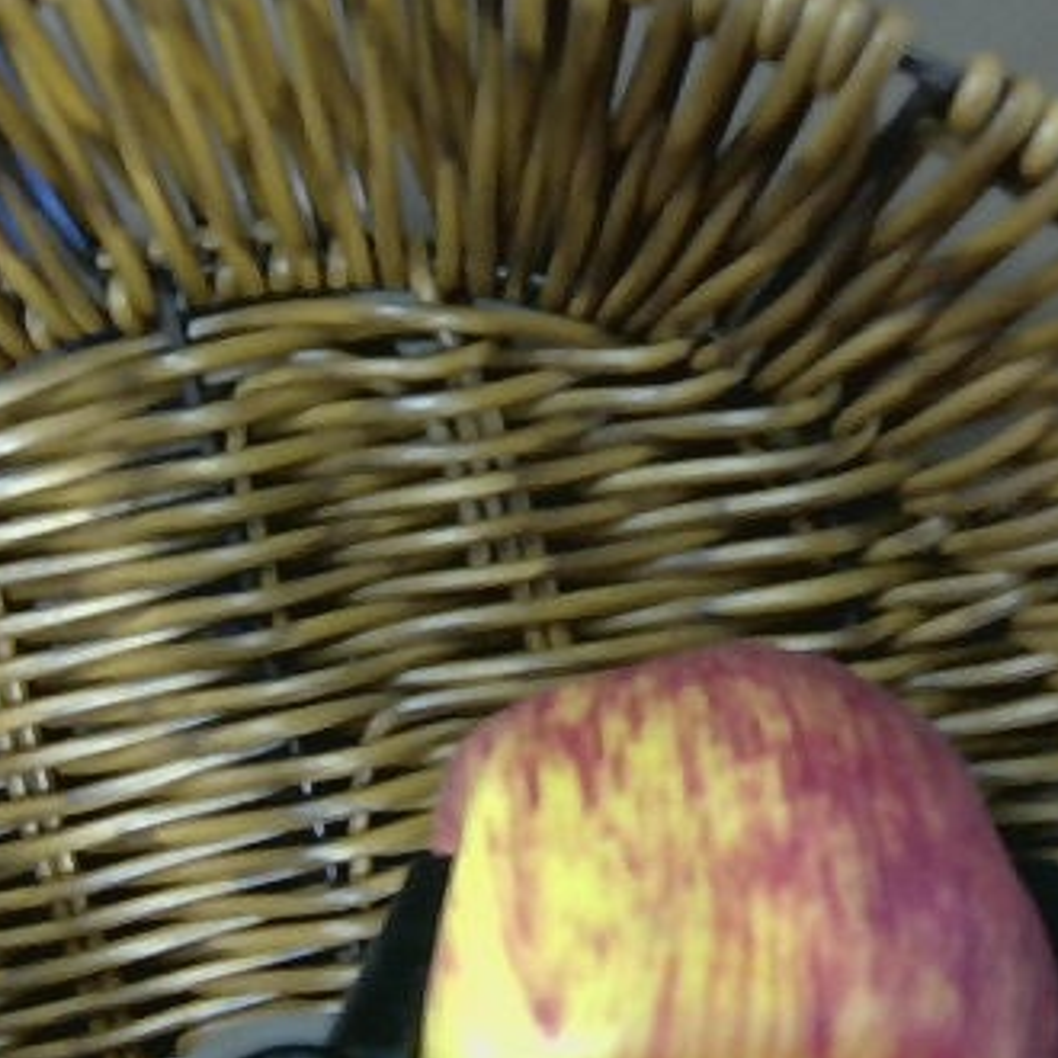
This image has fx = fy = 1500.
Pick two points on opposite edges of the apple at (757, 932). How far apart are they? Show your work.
True span ≈ 4.7 cm
Edges: (440, 932), (1043, 932)
Span in pixels = 1043 - 440 = 603 px
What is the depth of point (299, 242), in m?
0.164
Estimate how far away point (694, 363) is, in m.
0.174
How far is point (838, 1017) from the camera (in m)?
0.106
